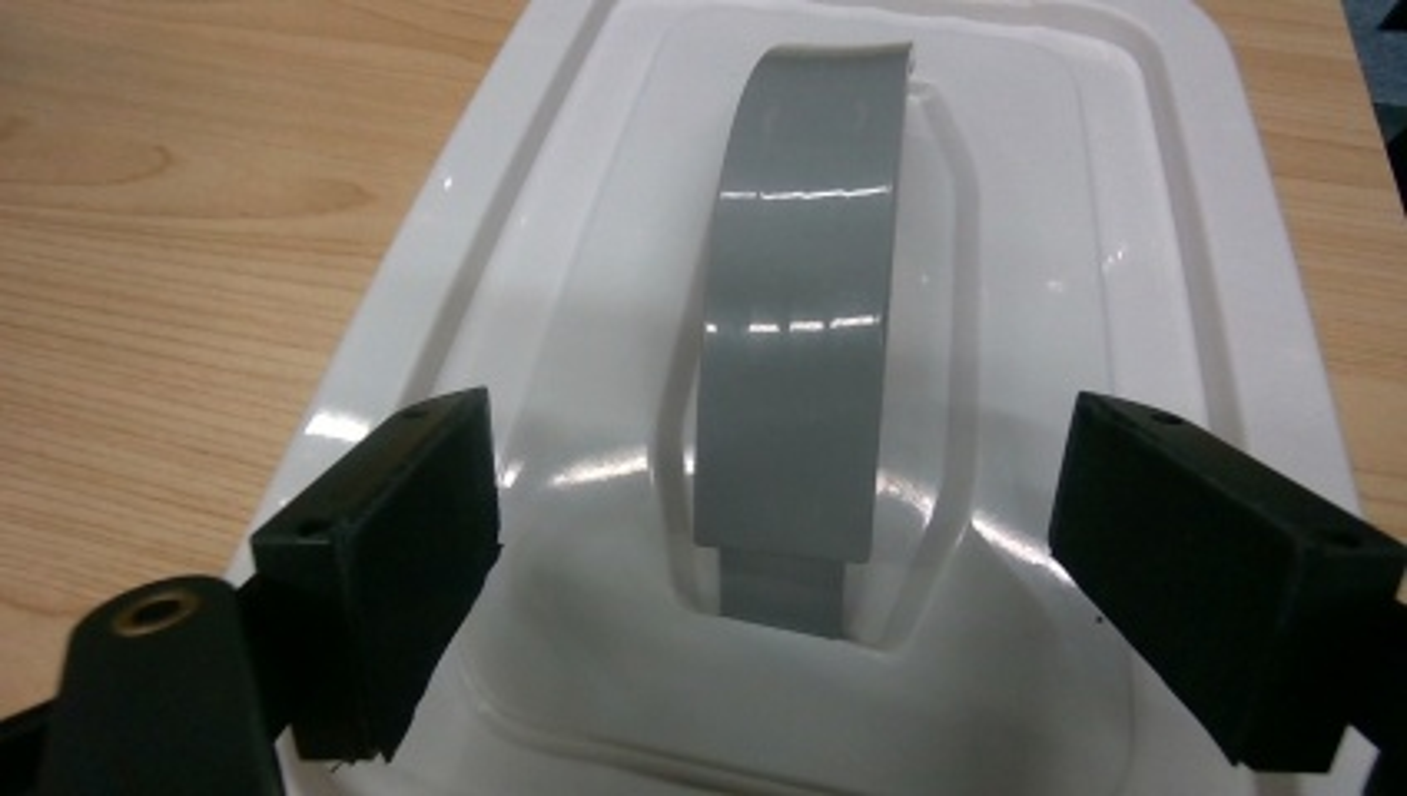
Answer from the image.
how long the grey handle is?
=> Around 8.9 centimetres long.
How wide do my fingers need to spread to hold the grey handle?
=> Looks like 2.4 centimetres.
